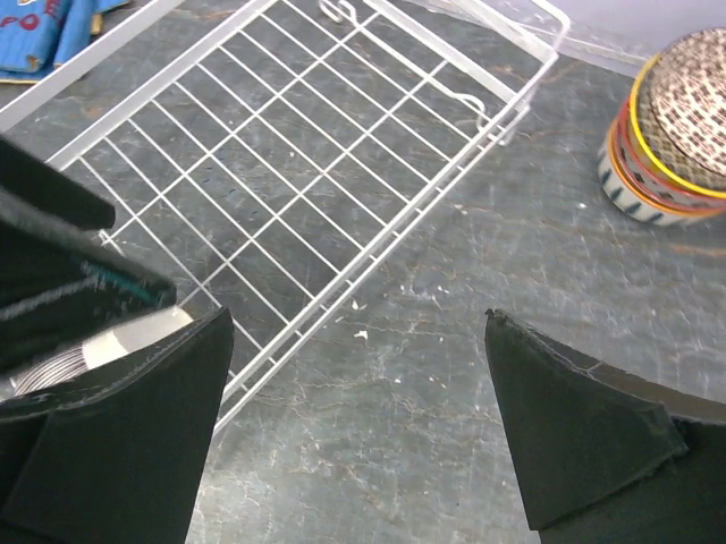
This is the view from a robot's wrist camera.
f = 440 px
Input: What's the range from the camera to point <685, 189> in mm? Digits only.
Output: 302
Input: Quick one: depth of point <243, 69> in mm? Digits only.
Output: 451
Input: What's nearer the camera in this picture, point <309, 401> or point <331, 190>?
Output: point <309, 401>
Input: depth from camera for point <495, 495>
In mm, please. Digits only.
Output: 319
